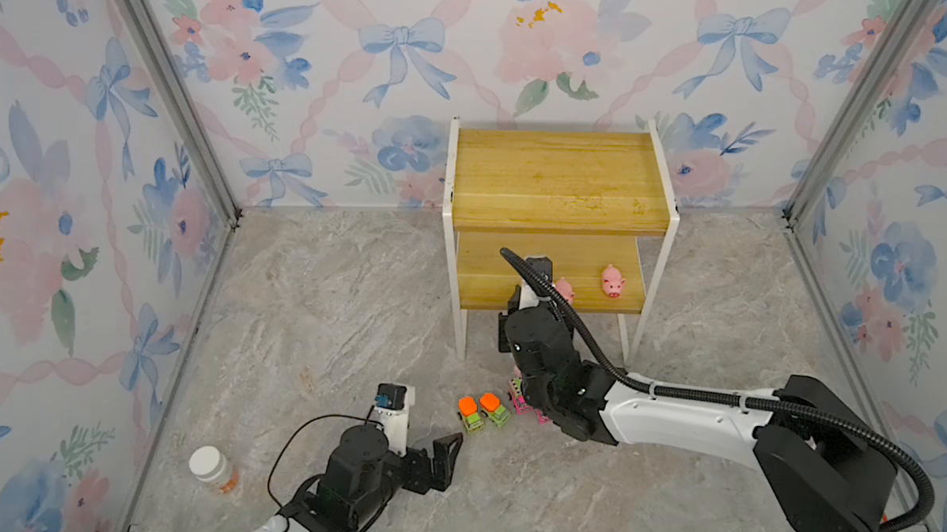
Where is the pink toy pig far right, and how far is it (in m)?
(613, 279), 0.882 m
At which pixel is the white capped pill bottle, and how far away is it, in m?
(209, 463), 0.819 m
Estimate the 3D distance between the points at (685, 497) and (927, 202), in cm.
58.3
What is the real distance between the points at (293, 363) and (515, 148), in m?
0.521
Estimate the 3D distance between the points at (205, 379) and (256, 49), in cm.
55.6
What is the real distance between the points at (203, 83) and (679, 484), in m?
1.020
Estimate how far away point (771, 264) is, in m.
1.144
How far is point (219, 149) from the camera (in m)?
1.141
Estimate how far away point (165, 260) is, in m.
1.040
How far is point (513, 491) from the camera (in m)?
0.873
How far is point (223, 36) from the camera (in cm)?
96.2
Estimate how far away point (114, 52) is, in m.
0.885
